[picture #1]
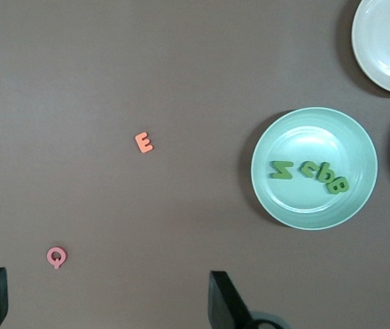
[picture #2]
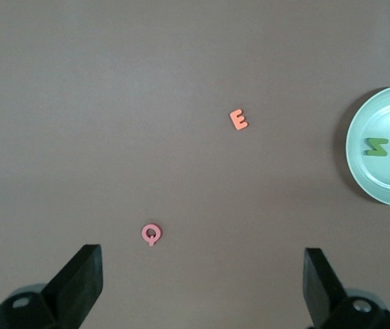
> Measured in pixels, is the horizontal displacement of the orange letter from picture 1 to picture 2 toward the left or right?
Right.
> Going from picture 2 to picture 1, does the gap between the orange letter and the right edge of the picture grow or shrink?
Grow.
